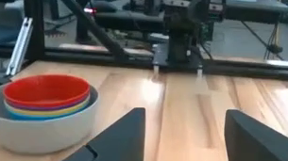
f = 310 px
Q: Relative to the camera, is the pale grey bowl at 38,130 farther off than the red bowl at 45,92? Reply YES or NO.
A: NO.
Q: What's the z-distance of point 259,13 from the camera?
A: 1104 mm.
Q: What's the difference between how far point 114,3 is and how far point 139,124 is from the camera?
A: 1312 mm.
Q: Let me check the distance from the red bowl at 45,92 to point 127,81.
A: 236 mm.
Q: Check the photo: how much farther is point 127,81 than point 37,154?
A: 281 mm.
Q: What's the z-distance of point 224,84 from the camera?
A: 736 mm.
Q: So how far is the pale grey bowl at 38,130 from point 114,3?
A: 1071 mm.
